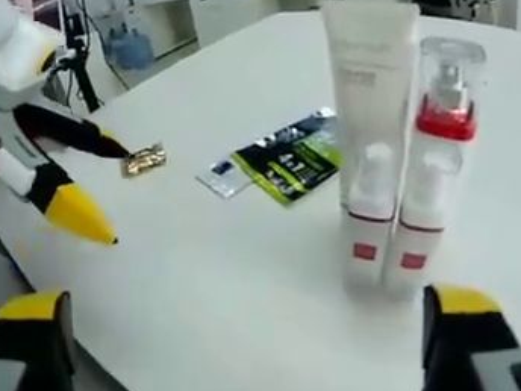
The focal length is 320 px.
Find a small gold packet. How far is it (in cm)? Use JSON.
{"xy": [150, 158], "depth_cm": 41.7}
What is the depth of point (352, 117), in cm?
19.6
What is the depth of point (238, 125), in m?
0.452
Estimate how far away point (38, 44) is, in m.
0.184
